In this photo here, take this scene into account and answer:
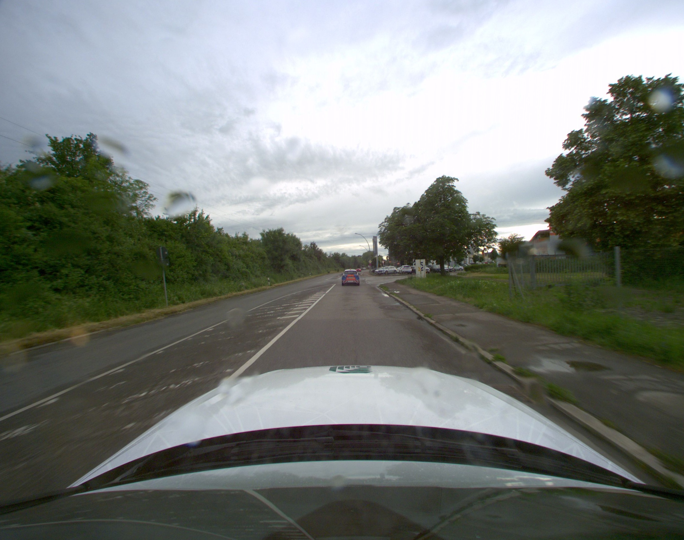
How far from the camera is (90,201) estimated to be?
17.4 metres

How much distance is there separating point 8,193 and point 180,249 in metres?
7.98

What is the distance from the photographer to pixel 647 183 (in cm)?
1314

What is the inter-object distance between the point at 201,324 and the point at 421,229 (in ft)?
71.9

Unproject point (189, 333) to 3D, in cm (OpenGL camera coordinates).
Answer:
(-416, -171, -677)

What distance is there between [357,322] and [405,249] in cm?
1964

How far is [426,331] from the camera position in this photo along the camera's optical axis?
20.3ft

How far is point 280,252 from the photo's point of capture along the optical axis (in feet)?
136

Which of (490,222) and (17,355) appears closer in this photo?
(17,355)

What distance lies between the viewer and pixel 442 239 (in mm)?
25457

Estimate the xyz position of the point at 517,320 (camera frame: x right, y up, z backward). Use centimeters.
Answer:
(436, -131, -654)

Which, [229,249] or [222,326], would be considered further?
[229,249]

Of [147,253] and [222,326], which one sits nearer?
[222,326]

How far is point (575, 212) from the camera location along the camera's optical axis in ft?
53.3

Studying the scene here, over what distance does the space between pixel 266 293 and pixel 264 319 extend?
39.9ft

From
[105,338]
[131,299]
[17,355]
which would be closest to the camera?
[17,355]

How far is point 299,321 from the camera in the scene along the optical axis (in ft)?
24.9

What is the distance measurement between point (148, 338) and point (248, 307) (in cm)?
486

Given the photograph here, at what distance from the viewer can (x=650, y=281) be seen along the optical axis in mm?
12959

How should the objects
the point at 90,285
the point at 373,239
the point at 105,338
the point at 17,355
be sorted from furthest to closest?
the point at 373,239 → the point at 90,285 → the point at 105,338 → the point at 17,355

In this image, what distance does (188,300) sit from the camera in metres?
15.5

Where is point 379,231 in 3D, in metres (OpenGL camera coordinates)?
(3.79, 4.31, -29.85)

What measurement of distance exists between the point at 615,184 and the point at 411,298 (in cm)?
1272
